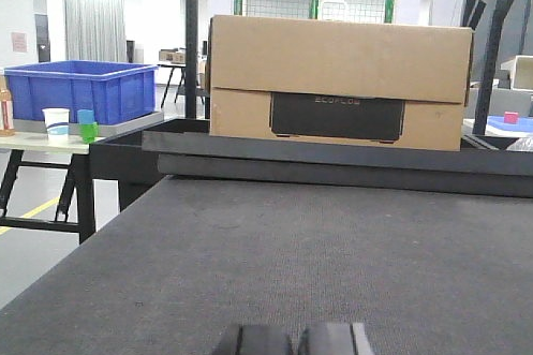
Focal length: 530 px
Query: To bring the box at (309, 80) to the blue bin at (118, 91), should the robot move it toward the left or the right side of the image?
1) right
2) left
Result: 2)
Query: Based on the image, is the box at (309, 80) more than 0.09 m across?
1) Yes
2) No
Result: 1)
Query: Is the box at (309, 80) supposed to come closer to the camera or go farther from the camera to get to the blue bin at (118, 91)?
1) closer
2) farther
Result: 2)
